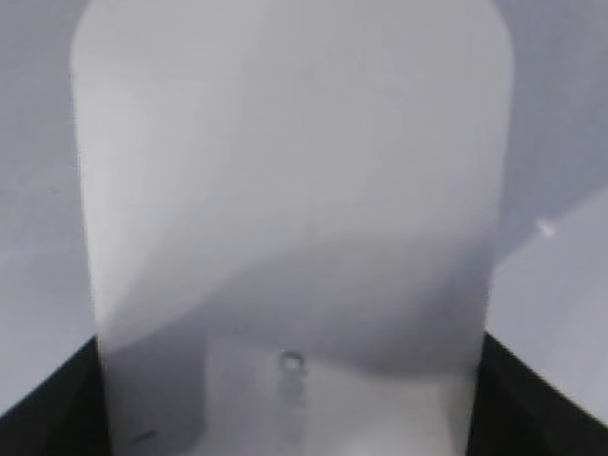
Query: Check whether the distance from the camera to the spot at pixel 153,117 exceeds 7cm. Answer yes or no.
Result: yes
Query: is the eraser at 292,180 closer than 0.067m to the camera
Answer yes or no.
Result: no
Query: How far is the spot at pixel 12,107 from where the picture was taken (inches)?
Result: Roughly 5.2in.
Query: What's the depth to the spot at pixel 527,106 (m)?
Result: It's roughly 0.146m from the lens.
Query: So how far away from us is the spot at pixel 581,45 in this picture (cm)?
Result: Somewhere near 14.1cm.
